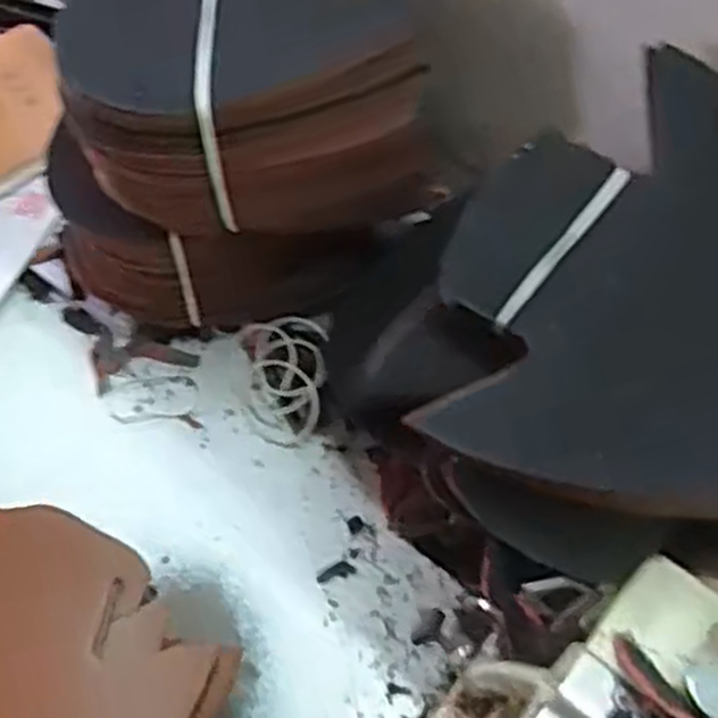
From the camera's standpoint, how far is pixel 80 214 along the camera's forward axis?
53.9 cm

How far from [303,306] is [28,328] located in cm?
19.1

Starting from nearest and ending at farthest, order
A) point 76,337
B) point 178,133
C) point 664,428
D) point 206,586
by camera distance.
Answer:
point 664,428 < point 178,133 < point 206,586 < point 76,337

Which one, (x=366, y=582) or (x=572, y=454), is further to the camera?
(x=366, y=582)

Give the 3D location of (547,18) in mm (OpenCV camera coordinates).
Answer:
(88, -164, 457)

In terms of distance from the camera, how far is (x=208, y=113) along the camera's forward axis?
1.488 ft

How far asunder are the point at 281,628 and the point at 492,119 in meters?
0.309

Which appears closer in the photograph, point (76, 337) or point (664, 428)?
point (664, 428)

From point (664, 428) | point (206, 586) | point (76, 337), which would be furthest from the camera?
point (76, 337)

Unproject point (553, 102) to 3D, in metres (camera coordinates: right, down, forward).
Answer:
(0.095, -0.129, 0.478)

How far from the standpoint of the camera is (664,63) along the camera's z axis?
446mm

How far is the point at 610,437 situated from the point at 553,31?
7.86 inches

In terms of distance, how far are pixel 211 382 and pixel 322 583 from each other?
152 mm

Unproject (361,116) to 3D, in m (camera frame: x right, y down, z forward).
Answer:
(0.000, -0.123, 0.465)

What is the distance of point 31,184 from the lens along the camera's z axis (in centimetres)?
65.0

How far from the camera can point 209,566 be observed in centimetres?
54.9

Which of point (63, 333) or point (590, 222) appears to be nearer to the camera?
point (590, 222)

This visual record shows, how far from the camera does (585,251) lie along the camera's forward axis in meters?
0.424

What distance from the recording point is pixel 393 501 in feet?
1.831

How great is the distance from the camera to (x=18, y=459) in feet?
1.849

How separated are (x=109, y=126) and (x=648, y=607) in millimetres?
343

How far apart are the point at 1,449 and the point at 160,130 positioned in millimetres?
246

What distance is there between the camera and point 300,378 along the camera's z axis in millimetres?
591
